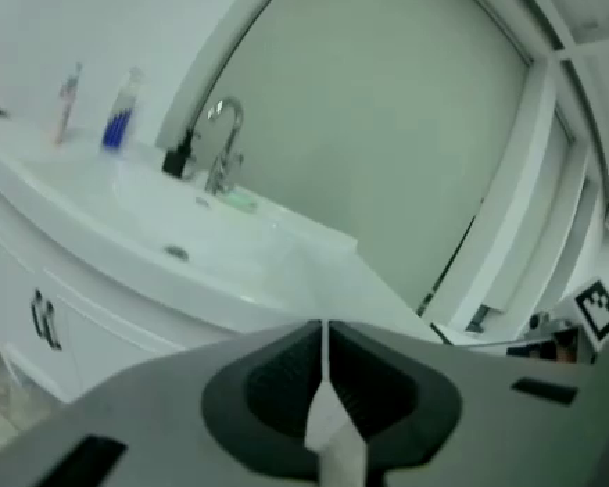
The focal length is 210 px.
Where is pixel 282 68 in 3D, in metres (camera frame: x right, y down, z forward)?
(-0.105, -0.693, 0.673)

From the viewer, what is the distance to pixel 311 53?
2.159 ft

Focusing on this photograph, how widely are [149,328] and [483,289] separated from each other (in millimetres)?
1455

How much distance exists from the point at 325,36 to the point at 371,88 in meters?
0.30

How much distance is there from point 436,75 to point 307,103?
0.69 m

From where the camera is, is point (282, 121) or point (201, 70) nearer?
point (201, 70)

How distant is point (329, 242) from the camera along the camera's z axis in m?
0.70

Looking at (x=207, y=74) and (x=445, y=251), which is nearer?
(x=207, y=74)

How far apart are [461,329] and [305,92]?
152.7cm

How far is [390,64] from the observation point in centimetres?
69.5

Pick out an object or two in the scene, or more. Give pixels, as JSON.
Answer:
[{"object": "sink", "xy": [161, 247]}]

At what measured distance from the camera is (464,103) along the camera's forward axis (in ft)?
2.57

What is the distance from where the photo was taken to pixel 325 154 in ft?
2.70

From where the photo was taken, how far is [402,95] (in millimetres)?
753

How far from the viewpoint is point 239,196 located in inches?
23.23

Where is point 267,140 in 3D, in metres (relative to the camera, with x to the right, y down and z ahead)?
(-0.156, -0.407, 0.776)

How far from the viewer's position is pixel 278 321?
0.786 ft

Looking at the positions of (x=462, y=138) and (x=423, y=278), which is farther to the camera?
(x=423, y=278)
